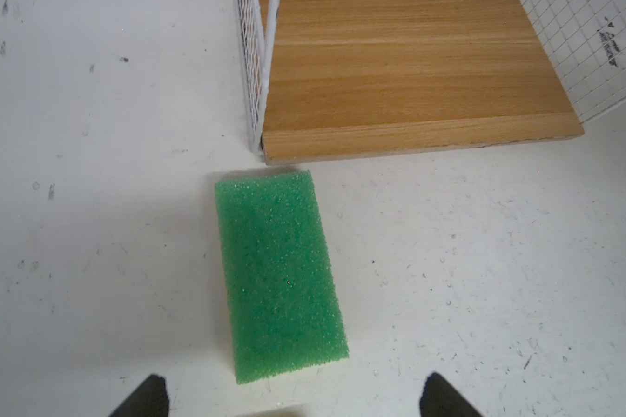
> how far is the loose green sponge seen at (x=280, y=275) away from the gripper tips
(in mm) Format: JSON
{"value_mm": 103}
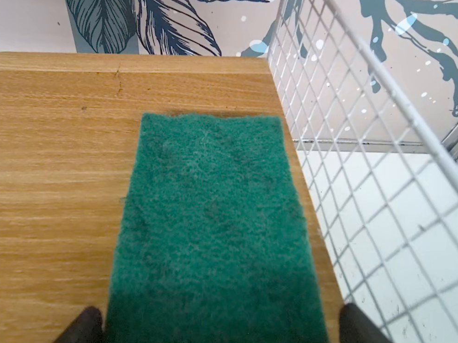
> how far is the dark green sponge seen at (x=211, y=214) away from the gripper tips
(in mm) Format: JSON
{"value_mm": 35}
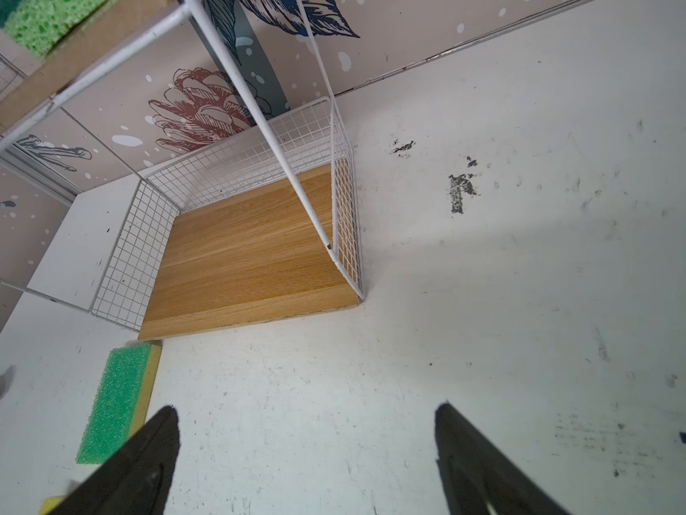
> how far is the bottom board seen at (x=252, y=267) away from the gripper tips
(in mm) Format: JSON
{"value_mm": 262}
